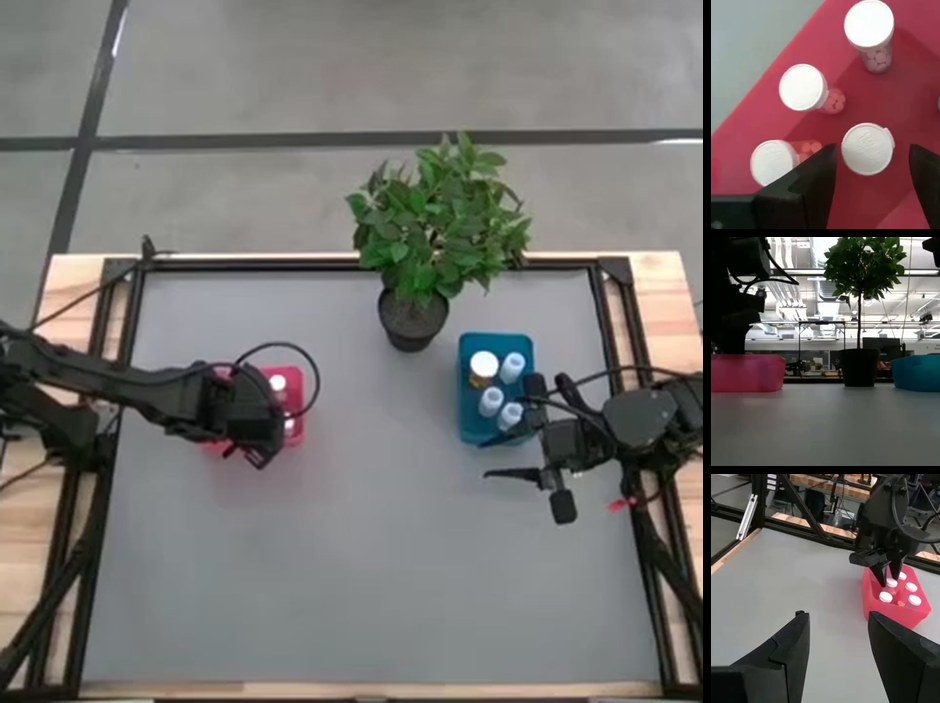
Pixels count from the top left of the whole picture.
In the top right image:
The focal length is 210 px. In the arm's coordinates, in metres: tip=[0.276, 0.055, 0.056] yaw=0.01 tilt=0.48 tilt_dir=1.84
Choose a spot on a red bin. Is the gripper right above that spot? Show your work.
Red bin: pixel (916, 95)
Spot straight below the gripper: (873, 152)
Gap right in the image ~ 0.032 m
Gap up in the image ~ 0.042 m
Image right, in the arm's axes = (cos(yaw), sin(yaw)) = (cos(0.01), sin(0.01)) = (1.000, 0.010)
Image up, in the arm's axes = (-sin(yaw), cos(yaw)) = (-0.010, 1.000)
Move = gap right * image right + gap up * image up = 0.032 * (1.000, 0.010) + 0.042 * (-0.010, 1.000) = (0.032, 0.042) m
Target = tip + move = (0.276, 0.055) + (0.032, 0.042) = (0.308, 0.097) m
Length of the move = sqrt(0.032**2 + 0.042**2) = 0.053 m
Lined up (within 0.02 m)? 0.053 >= 0.02, so no
